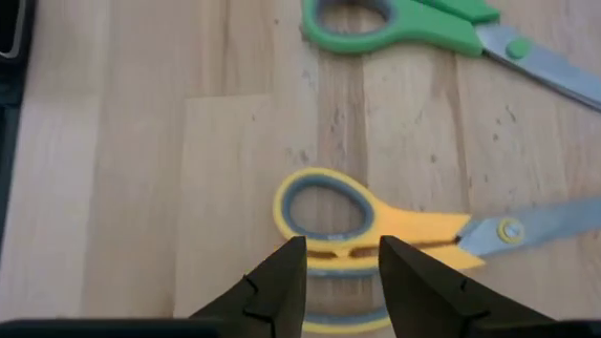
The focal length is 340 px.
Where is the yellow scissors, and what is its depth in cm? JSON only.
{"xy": [455, 237], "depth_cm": 14.9}
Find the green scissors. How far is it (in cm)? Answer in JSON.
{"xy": [455, 24], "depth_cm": 16.2}
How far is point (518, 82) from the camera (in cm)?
16.3
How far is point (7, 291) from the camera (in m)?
0.16
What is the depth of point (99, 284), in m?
0.16
